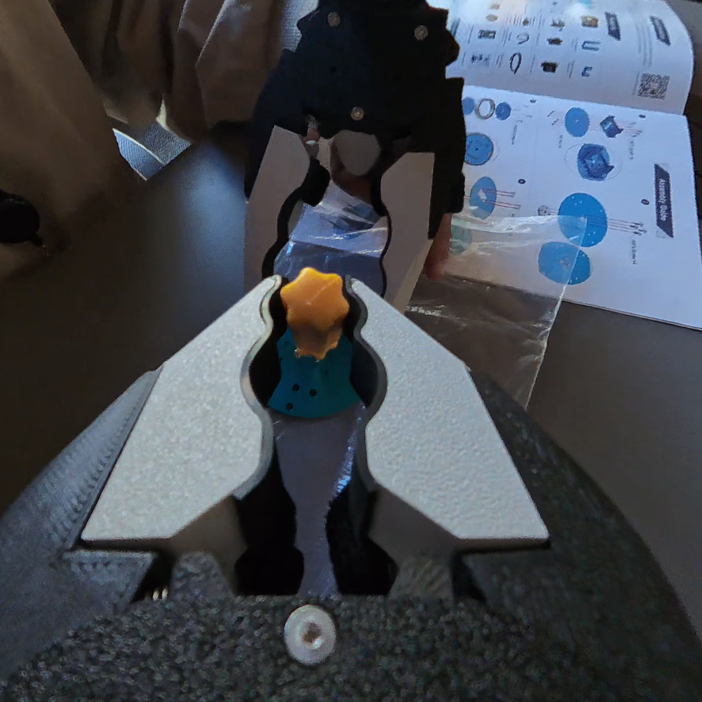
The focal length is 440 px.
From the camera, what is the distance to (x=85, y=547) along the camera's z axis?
0.201ft

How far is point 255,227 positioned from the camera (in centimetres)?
22.7

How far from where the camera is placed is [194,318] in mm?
270

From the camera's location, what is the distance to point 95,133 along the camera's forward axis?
1.063ft

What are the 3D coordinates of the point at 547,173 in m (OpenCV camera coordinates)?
(0.145, -0.137, 0.338)

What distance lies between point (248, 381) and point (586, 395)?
22.3 cm

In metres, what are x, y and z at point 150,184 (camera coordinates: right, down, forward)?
(-0.157, -0.132, 0.325)

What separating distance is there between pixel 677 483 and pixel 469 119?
29.5cm

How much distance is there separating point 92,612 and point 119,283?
0.27 meters

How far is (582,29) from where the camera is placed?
40.0cm

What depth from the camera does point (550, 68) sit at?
382 mm

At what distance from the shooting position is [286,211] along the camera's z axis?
0.751 feet

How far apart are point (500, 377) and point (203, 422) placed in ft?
0.69

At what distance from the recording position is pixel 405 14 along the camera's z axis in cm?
19.1

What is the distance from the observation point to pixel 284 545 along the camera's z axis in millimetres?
214

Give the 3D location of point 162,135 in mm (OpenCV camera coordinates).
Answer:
(-178, -203, 388)
